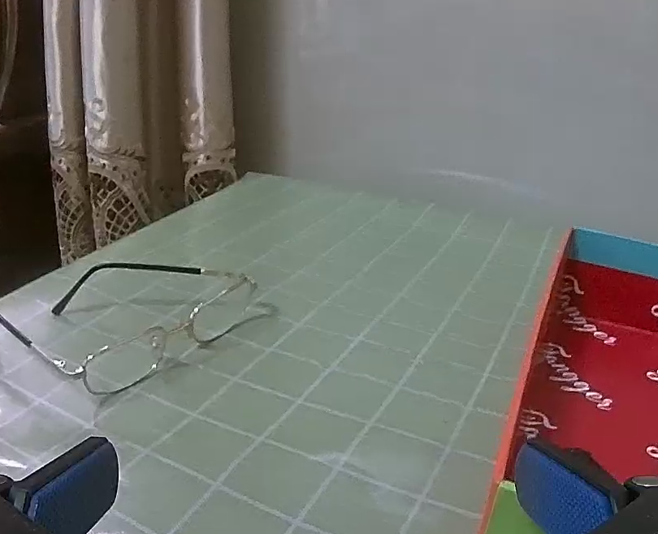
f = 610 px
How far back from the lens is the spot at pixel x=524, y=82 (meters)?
I'd say 0.549 m.
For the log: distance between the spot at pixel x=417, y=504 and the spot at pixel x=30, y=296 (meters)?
Somewhere around 0.291 m.
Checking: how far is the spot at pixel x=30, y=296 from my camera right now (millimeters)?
Estimated at 376 mm.
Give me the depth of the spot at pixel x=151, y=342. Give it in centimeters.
Somewhere near 33.2 cm.
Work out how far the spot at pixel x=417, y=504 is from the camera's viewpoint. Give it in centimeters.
The depth is 22.6 cm.
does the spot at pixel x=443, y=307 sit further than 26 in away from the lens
No.
